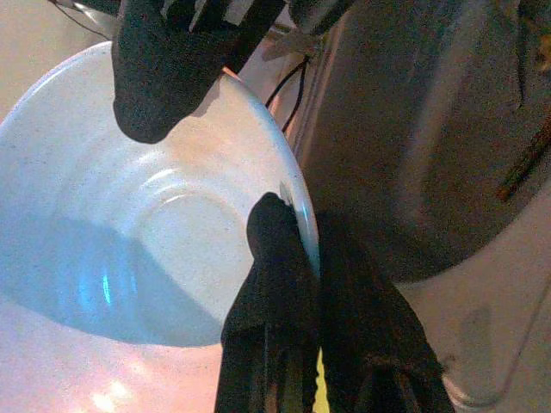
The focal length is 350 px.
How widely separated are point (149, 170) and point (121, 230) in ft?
0.106

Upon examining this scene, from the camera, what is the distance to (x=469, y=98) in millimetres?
412

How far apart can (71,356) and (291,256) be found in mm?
136

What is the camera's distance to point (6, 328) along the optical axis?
0.148 metres

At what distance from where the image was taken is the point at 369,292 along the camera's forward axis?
0.067 m

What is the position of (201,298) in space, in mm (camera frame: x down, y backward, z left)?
(37, -145, 31)

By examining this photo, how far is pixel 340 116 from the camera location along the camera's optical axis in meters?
0.448

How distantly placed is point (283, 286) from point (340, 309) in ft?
0.039

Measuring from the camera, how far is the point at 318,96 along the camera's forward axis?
1.468 ft

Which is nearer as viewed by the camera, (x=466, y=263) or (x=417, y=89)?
(x=466, y=263)

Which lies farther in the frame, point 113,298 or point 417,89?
point 417,89

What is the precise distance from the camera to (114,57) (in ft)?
0.317

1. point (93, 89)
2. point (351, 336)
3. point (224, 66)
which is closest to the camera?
point (351, 336)

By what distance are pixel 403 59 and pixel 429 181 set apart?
166mm

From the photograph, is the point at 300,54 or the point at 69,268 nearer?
the point at 69,268

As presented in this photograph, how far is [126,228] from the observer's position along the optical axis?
0.525 ft

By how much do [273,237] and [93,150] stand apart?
0.367 ft

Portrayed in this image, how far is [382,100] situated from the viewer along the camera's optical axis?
0.453 m

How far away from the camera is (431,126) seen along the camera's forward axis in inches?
17.68

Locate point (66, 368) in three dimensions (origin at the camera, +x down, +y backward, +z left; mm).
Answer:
(69, -150, 91)

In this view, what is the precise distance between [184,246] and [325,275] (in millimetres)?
90

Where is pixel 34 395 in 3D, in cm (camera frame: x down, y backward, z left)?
(7.7, -14.3, 10.0)

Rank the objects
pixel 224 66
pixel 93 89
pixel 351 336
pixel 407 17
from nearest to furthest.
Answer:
pixel 351 336
pixel 224 66
pixel 93 89
pixel 407 17
